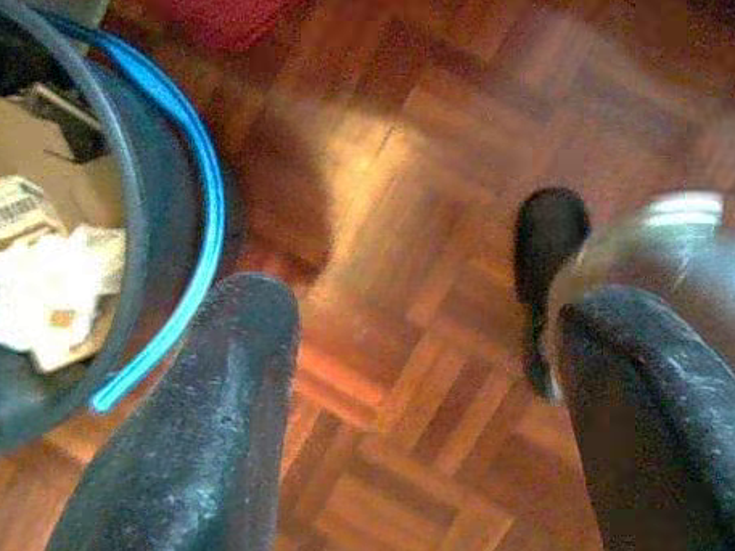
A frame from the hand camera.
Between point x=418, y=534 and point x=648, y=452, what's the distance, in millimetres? About 672 millimetres, straight-line.
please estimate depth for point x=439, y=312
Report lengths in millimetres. It's about 655 millimetres away.
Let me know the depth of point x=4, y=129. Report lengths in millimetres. It's 504 millimetres away.
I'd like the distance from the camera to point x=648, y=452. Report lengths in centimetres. It's 6.9 centimetres away.
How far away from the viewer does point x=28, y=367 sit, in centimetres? Looks like 54.7 centimetres.
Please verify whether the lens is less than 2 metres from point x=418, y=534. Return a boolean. True
